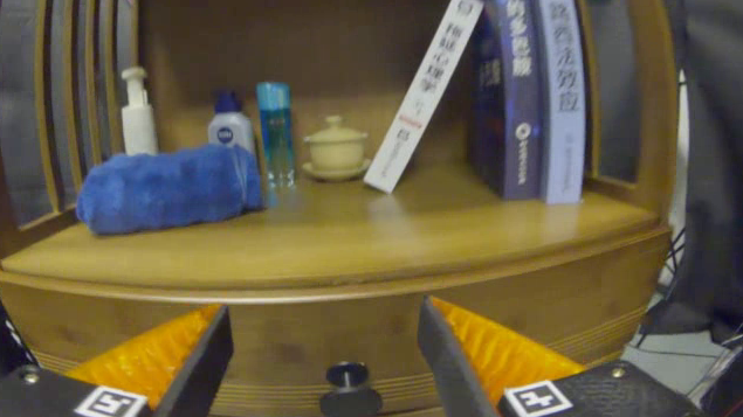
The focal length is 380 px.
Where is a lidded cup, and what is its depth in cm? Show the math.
Pixel: (336, 147)
Endpoints: (305, 147), (365, 149)
Apparent span = √((365 - 305)² + (149 - 147)²) = 60 px
Physical span ≈ 7.3 cm
Depth = focal length · physical span / apparent span = 380 · 7.3 / 60 = 46.2 cm
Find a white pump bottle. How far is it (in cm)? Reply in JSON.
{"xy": [139, 112], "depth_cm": 45.4}
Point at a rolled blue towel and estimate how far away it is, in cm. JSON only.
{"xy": [171, 188], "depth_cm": 30.9}
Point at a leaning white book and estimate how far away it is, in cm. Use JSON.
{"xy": [421, 92], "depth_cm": 38.3}
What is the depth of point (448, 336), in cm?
11.3
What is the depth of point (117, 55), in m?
0.450
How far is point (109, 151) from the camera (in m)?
0.430
